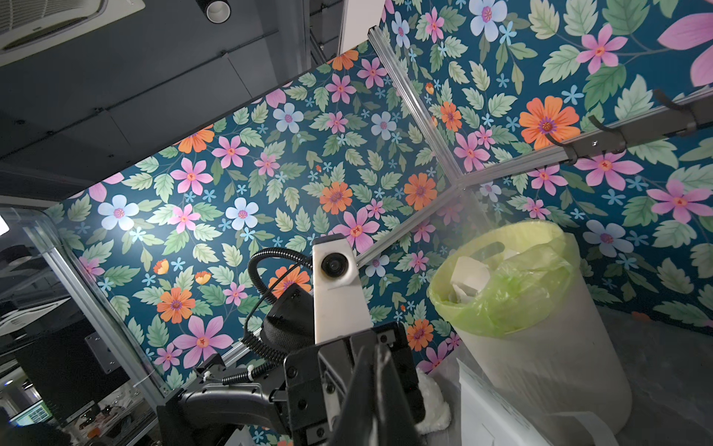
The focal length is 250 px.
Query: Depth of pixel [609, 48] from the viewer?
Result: Approx. 14.5 inches
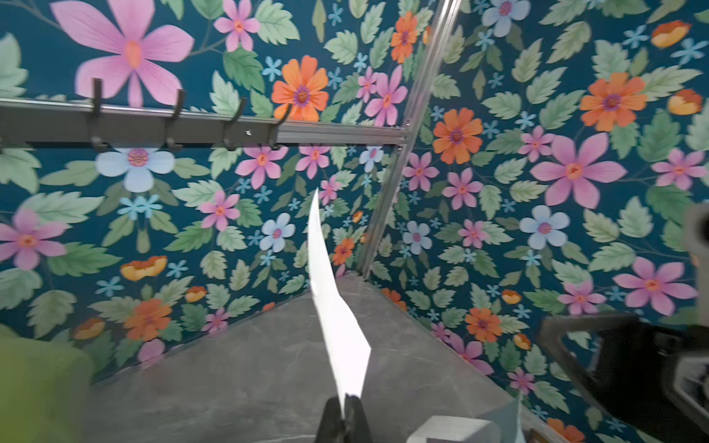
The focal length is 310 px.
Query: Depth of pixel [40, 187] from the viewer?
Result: Approx. 13.8 inches
